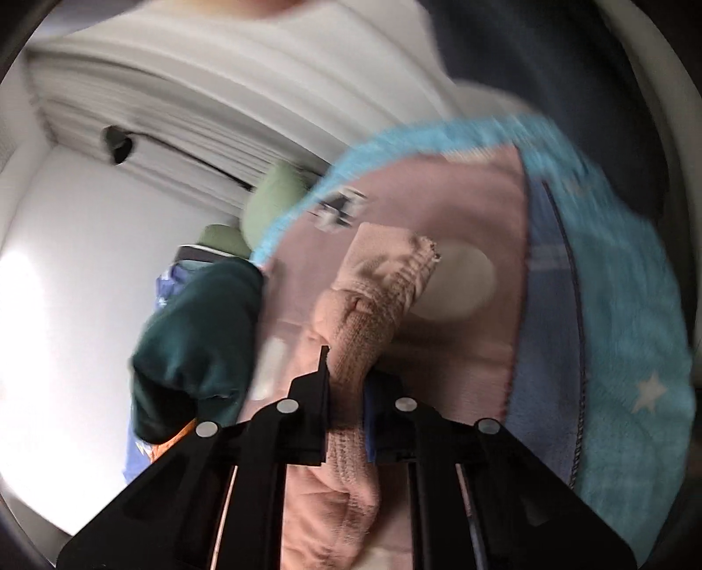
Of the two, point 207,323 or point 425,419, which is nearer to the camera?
point 425,419

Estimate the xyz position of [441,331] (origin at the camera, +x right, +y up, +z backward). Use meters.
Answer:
(0.051, -0.026, -0.140)

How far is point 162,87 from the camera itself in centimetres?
54.6

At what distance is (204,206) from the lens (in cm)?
128.1

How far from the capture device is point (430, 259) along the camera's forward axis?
11.1cm

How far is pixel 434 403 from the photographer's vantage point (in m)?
0.12

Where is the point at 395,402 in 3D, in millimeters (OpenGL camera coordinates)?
(15, -38, -80)

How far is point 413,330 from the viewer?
152 millimetres

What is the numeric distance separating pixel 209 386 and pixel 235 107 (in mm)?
801

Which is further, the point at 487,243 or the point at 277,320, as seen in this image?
the point at 277,320

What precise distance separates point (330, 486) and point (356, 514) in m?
0.02

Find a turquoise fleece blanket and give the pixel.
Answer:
(623, 316)

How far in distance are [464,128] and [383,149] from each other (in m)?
0.12

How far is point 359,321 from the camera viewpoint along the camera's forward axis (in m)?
0.10

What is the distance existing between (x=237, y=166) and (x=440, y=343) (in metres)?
1.05

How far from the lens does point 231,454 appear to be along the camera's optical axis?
0.199 feet

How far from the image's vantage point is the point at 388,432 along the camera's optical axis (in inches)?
2.78

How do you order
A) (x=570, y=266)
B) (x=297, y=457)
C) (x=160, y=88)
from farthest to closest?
(x=160, y=88) > (x=570, y=266) > (x=297, y=457)
